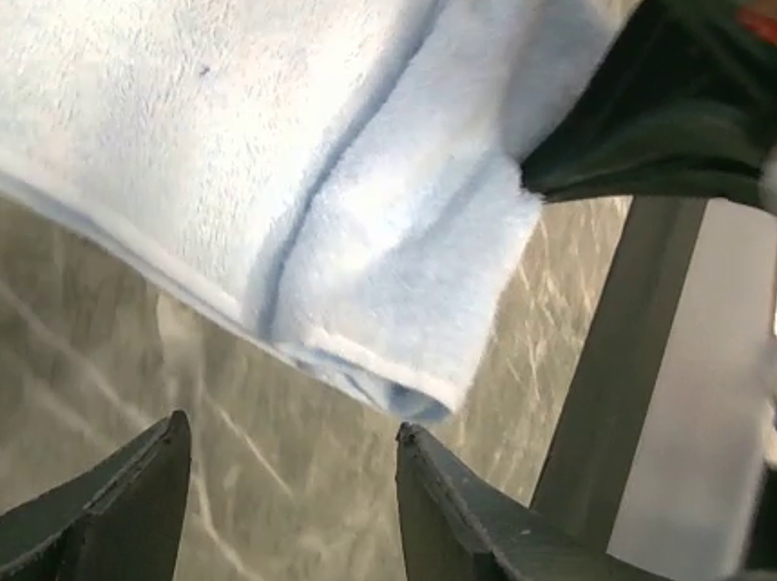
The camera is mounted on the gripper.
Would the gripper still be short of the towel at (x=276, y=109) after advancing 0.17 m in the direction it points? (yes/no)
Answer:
no
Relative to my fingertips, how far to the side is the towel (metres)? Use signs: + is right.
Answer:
-0.009
